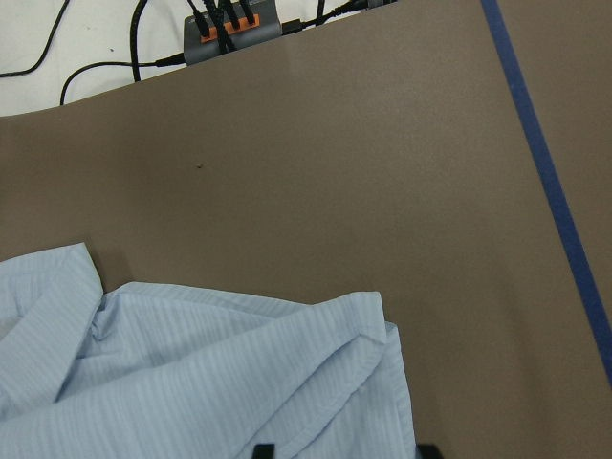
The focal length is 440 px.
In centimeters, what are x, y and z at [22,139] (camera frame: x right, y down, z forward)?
(-21.8, -6.8, 33.7)

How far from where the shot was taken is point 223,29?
0.405 metres

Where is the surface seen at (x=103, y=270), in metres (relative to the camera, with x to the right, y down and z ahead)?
(-0.140, 0.029, 0.305)

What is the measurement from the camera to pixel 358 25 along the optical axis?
310 millimetres

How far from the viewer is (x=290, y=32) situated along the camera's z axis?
0.411 metres

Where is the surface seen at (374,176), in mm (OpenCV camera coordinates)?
(44, -33, 286)

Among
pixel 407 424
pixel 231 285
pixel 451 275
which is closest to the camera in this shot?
pixel 407 424

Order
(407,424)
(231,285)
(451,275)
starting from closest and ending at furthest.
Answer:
1. (407,424)
2. (451,275)
3. (231,285)

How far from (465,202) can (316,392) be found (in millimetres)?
146

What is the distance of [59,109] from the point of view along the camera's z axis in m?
0.337

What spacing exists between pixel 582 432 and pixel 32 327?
1.128 feet

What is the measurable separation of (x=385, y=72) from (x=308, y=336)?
182 mm

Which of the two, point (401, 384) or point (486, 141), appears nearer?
point (401, 384)

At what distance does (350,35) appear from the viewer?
1.017 ft

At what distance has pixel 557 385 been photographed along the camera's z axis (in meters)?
0.243

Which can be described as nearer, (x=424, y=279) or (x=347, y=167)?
(x=424, y=279)

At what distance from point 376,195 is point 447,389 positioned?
0.123 m

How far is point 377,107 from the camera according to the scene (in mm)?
296

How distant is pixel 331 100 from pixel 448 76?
0.079 metres

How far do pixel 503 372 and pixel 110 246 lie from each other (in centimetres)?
26.4

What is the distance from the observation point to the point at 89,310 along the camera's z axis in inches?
11.14

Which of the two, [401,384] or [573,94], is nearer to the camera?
[401,384]

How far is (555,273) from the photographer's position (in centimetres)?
25.6
